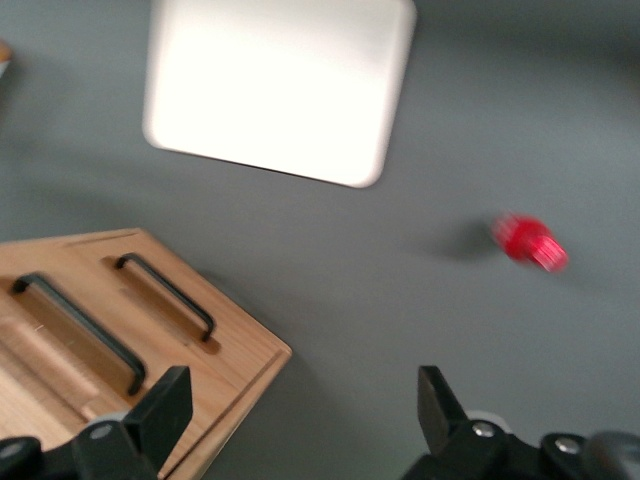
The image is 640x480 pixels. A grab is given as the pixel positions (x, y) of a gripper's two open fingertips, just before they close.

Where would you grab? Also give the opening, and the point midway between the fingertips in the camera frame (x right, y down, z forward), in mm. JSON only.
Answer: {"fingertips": [[531, 281], [542, 211]], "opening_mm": 85, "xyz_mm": [253, 7, 457]}

